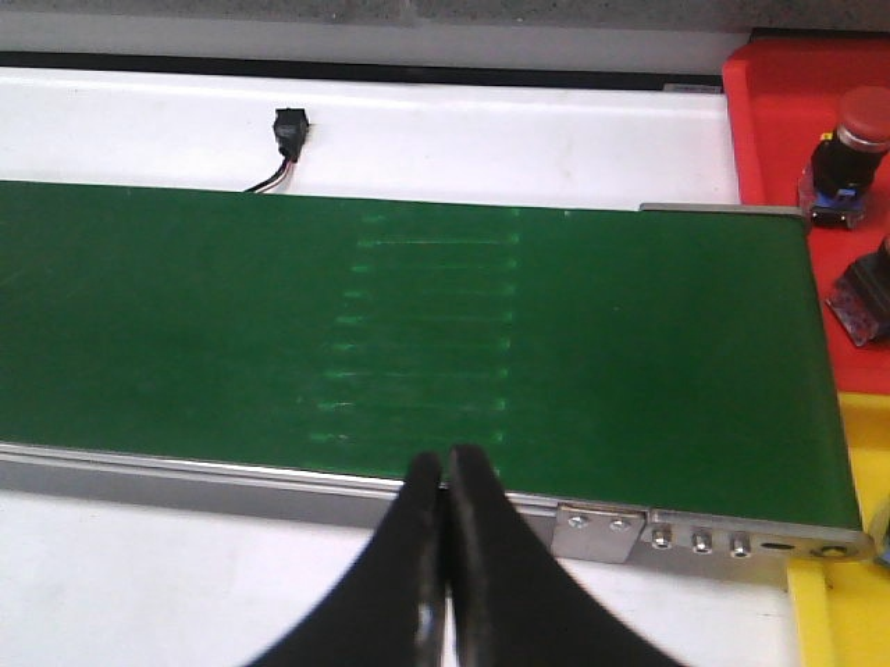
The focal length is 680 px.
Input: Question for the scene: gripper goes 0.3 metres ahead in its facing direction — is the red tray near (786, 84) still beyond it? Return a boolean.
Output: True
Input: Tell me whether the jaws would still fall short of the yellow tray near (842, 598) once pushed 0.085 metres along their axis. Return a boolean.
Output: True
Input: For alignment with the red tray near (786, 84), what lateral step should the arm take?
Output: Right: 0.223 metres.
Input: Operator question: is the yellow tray near (842, 598) to the gripper's left in this view? Return a boolean.
Output: False
